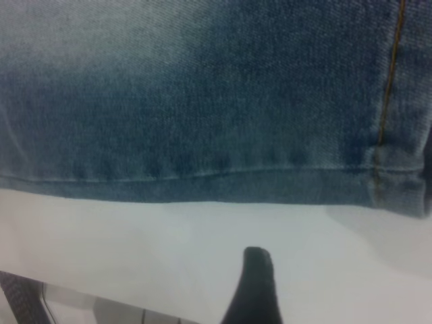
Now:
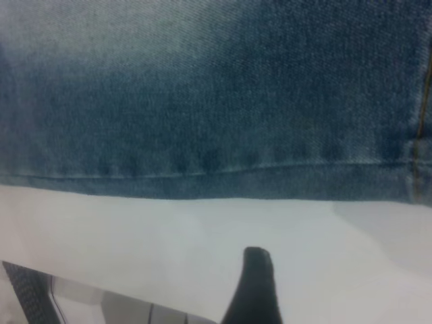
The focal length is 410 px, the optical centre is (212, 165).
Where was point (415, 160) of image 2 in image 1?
[376, 167]
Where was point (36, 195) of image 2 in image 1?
[13, 197]
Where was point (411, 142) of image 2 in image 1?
[372, 149]
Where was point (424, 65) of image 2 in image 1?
[384, 74]
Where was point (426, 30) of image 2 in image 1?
[386, 40]
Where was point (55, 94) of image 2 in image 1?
[30, 97]
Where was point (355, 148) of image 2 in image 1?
[320, 153]
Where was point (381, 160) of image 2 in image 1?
[344, 166]
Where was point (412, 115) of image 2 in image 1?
[373, 123]
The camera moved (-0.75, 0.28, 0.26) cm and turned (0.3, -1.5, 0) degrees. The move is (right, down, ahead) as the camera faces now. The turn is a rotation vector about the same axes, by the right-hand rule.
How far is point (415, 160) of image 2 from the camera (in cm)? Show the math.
In image 1: (376, 167)
Lens distortion: small
Corrected for the turn = (376, 167) rotated by (-0.3, 1.5, 0) degrees = (389, 169)
Shift in x = 389 - 415 = -26 px
Pixels from centre = 389 - 212 = 177 px
Depth = (focal length · move right - pixels from centre · move ahead) / shift = (410 · (-0.75) - 177 · 0.26) / (-26) = (-307.5 - 46.02) / (-26) = -353.52 / (-26) = 13.6 cm
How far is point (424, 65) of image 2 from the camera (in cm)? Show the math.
In image 1: (384, 74)
Lens distortion: small
Corrected for the turn = (384, 74) rotated by (-0.3, 1.5, 0) degrees = (397, 75)
Shift in x = 397 - 424 = -27 px
Pixels from centre = 397 - 212 = 185 px
Depth = (focal length · move right - pixels from centre · move ahead) / shift = (410 · (-0.75) - 185 · 0.26) / (-27) = (-307.5 - 48.1) / (-27) = -355.6 / (-27) = 13.2 cm
